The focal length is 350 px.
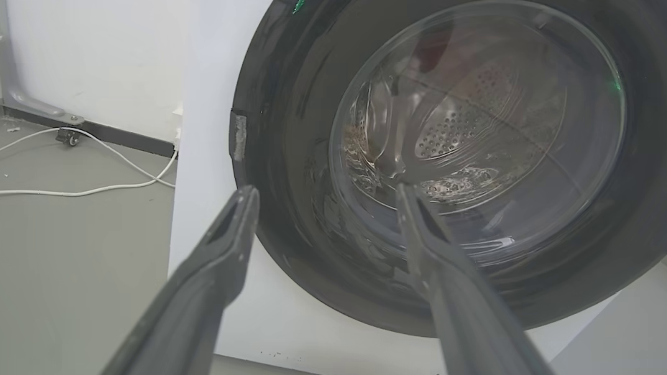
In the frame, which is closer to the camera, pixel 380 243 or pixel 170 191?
pixel 380 243

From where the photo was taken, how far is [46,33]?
909mm

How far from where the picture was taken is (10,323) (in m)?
0.589

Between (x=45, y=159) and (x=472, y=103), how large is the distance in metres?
1.122

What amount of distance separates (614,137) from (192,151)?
1.505 ft

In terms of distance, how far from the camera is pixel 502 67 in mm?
371

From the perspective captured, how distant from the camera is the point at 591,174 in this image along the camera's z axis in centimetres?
39.1

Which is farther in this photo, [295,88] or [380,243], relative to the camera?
[380,243]

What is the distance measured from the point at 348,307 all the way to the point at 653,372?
94.6 cm

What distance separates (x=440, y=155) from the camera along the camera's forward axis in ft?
1.475

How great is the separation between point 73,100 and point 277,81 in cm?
101.0

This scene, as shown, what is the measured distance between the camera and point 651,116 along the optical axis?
334 millimetres

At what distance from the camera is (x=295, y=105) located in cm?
35.0

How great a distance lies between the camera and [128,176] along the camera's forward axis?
100.2 centimetres

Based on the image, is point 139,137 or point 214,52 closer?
point 214,52

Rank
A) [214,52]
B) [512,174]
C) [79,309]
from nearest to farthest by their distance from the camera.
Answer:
[214,52] < [512,174] < [79,309]

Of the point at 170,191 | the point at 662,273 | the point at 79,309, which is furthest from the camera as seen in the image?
the point at 662,273

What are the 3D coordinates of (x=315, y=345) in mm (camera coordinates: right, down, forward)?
(-29, 260, 586)

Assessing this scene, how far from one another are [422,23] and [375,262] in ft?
0.938

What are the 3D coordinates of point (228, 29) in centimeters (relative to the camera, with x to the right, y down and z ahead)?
(-10.0, -15.0, 32.7)

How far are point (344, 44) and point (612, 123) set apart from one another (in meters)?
0.289

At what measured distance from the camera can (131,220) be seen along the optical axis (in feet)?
2.854

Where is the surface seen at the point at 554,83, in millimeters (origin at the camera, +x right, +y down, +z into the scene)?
(239, -112, 369)
